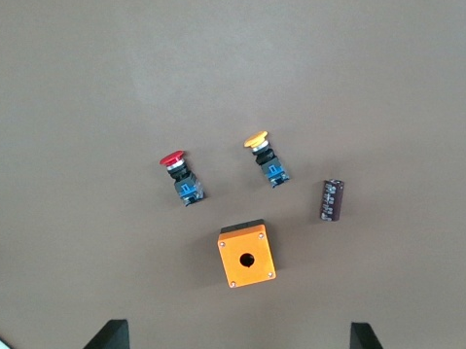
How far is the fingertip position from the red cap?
427 mm
